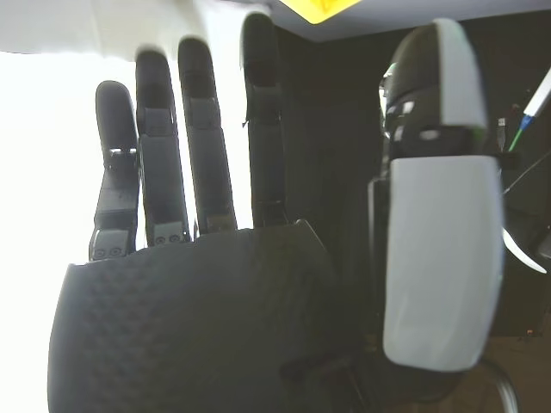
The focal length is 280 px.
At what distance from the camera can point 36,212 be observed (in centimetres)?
37.3

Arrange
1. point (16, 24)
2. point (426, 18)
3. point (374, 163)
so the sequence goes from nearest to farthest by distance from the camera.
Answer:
point (16, 24) < point (426, 18) < point (374, 163)

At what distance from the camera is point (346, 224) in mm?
905

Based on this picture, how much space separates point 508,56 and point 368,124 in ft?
1.256

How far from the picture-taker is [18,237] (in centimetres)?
36.3

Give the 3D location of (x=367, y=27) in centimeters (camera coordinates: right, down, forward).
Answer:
(22.8, -49.0, 67.0)

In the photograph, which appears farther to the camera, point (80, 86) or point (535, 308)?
point (535, 308)

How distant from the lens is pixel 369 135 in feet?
2.712

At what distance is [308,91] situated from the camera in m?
0.825

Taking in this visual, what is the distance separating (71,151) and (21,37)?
0.477 feet

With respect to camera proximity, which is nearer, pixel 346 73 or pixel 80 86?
pixel 80 86

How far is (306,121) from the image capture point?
856 millimetres

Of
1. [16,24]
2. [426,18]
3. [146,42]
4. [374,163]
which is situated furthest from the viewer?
[374,163]

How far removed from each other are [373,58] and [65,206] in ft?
2.660

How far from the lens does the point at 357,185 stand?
0.876 meters

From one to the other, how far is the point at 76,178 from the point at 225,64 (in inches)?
13.21

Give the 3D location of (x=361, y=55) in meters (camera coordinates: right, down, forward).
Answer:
(0.238, -0.470, 0.757)

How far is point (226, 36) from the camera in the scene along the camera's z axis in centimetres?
49.6

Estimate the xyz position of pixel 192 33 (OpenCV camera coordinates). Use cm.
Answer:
(-14.5, -32.3, 45.7)

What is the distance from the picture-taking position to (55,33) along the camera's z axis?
0.324m

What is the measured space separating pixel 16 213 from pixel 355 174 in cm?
80.7

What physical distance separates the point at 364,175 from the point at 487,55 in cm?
44.3

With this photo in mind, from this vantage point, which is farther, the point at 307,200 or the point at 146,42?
the point at 307,200
